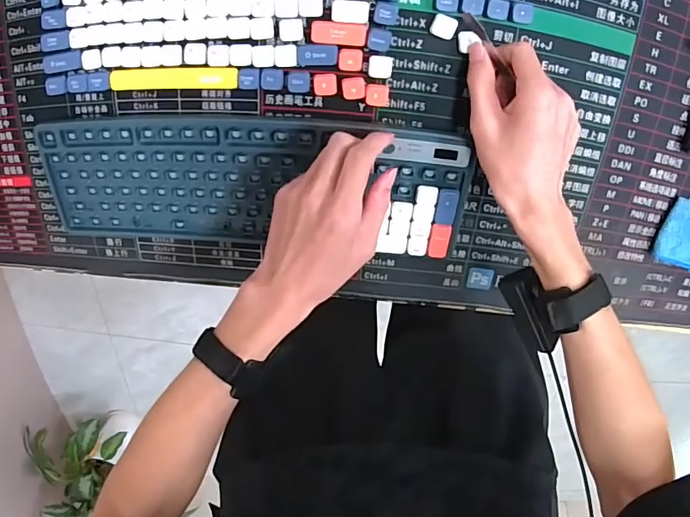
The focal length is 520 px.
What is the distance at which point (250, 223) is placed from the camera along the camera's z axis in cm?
47.5

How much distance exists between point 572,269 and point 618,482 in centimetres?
17.0

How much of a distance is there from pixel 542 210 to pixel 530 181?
0.076 feet

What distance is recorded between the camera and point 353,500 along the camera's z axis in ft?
1.351

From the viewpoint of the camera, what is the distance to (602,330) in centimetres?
34.3

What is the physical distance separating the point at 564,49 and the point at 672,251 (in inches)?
9.37

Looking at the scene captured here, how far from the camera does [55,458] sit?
6.575ft

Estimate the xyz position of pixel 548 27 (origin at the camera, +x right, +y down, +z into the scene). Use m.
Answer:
(0.157, -0.186, 0.353)

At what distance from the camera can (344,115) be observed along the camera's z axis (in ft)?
1.362

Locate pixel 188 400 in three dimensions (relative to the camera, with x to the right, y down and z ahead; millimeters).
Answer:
(-121, 106, 368)

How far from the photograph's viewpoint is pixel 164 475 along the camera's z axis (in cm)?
34.7

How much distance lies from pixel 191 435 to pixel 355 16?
0.342 metres

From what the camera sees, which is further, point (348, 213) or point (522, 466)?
point (522, 466)

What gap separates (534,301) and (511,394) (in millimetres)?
159

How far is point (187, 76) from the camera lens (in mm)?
398

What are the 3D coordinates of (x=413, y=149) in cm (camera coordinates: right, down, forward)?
(5.4, -8.8, 40.2)

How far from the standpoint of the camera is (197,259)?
518mm

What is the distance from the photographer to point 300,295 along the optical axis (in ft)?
1.266

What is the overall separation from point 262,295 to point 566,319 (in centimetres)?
22.7
